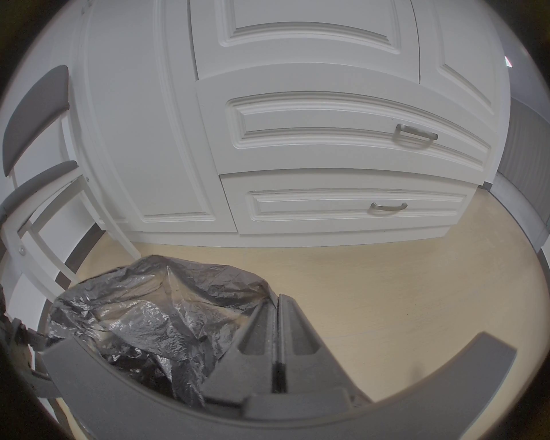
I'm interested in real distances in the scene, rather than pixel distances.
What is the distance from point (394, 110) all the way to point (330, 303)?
426mm

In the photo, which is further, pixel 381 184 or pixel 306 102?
pixel 381 184

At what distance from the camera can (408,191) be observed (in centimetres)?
28.5

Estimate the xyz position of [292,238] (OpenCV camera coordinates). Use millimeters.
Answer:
(50, 52, 425)

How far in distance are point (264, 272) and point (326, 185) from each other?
27.9cm

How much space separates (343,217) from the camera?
35.6cm

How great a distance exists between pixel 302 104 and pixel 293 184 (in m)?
0.152

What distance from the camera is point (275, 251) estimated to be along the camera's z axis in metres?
0.456

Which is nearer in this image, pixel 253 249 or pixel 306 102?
pixel 306 102

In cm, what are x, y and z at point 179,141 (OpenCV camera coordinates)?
(-19.3, -15.9, 24.7)

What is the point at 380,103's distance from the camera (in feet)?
0.573

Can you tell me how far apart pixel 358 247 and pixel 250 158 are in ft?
1.341

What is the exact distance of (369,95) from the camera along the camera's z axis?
0.558ft

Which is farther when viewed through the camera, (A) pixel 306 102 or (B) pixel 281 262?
(B) pixel 281 262

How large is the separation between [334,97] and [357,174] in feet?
0.505

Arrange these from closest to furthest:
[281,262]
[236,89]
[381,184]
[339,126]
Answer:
1. [236,89]
2. [339,126]
3. [381,184]
4. [281,262]

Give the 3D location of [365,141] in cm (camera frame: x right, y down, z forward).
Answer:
(16.4, -14.1, 22.4)

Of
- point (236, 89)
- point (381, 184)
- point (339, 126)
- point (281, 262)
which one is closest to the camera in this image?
point (236, 89)

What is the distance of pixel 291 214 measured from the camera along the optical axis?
36.1 centimetres

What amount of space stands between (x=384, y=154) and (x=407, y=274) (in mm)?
354

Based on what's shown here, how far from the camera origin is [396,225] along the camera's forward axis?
0.358 meters

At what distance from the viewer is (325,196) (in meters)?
0.321

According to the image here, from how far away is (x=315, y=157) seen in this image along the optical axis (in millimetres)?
254
